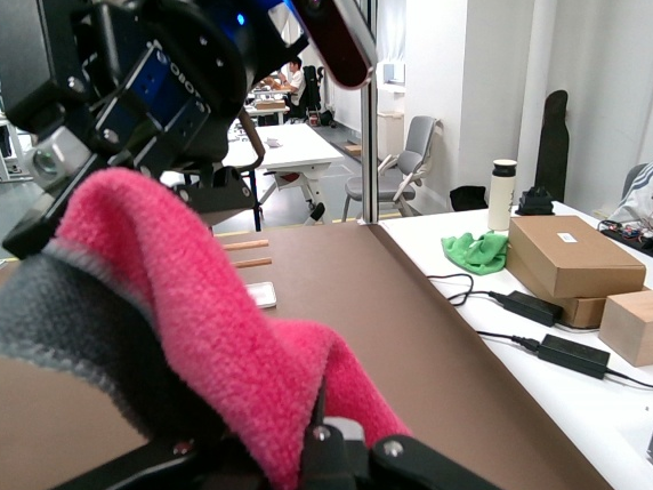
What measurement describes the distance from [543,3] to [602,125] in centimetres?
71.8

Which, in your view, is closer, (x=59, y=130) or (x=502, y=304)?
(x=59, y=130)

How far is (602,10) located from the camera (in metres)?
2.27

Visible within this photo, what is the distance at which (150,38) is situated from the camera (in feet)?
0.67

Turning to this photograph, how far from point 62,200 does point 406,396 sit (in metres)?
0.65

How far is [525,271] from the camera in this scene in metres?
0.98

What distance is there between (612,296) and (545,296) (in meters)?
0.13

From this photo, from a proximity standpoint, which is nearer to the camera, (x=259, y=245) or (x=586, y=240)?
(x=586, y=240)

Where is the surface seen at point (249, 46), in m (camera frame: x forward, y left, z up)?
(0.228, 0.040, 0.103)

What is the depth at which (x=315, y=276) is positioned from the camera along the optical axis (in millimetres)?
1122

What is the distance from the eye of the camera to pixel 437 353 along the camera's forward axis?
2.641 feet

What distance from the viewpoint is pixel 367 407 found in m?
0.15

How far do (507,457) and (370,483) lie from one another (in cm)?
58.3

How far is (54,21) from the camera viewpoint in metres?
0.18

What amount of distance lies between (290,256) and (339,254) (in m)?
0.14

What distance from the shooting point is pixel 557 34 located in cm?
239.0

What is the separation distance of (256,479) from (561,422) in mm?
685

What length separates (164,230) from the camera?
0.11 meters

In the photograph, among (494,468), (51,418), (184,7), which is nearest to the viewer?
(184,7)

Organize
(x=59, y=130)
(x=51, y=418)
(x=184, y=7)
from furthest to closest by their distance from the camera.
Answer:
(x=51, y=418) > (x=184, y=7) > (x=59, y=130)

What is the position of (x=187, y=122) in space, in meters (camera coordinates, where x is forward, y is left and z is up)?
(0.217, 0.068, 0.060)

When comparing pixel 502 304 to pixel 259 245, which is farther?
pixel 259 245

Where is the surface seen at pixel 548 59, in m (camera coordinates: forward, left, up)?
(2.410, -1.229, 1.024)
